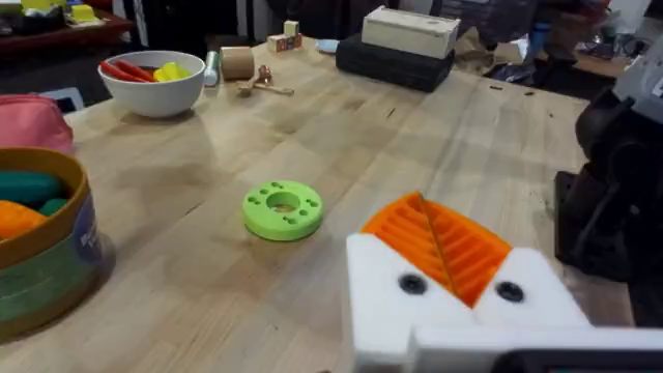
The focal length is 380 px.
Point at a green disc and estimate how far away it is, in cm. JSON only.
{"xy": [282, 203], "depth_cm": 44.0}
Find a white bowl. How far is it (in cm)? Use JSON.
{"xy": [155, 99], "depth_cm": 55.2}
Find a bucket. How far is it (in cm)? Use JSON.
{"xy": [49, 257], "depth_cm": 26.9}
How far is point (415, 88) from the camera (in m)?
0.790
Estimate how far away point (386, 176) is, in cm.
51.8
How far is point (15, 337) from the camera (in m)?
0.290
